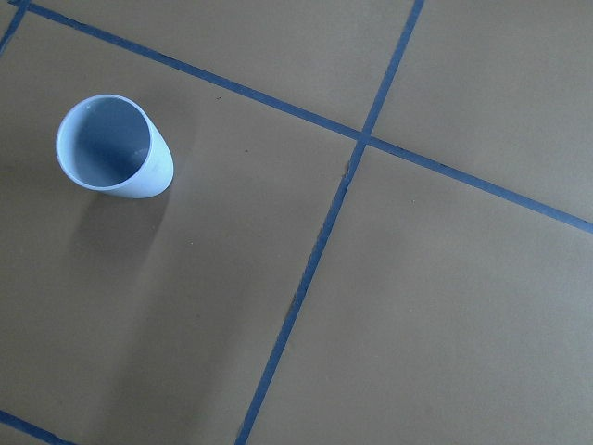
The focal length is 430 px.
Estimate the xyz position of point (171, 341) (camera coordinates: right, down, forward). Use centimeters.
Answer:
(-12.5, 12.0, 42.7)

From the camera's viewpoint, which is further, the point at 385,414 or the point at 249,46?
the point at 249,46

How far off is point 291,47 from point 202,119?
0.406ft

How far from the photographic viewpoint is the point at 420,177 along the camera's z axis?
1.473ft

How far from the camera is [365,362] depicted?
426mm

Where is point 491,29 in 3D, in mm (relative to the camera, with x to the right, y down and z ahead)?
(213, -211, 469)

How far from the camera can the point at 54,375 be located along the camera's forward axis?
0.422 metres

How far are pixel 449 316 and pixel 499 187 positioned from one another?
144 millimetres

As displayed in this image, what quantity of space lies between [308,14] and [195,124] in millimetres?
173

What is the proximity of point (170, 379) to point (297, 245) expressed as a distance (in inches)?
7.18

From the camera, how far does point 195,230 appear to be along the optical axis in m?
0.440

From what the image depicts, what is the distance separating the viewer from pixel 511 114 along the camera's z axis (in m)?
0.458

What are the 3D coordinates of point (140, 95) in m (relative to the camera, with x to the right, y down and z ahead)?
(-0.168, -0.134, 0.457)

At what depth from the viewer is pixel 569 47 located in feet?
1.534

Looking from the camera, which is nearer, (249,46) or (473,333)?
(473,333)

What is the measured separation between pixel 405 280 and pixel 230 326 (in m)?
0.183

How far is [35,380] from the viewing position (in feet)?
1.381

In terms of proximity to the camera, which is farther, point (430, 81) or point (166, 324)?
point (430, 81)

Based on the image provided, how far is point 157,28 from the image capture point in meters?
0.466

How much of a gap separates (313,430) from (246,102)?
0.340m

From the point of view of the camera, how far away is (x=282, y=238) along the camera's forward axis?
44.0 centimetres
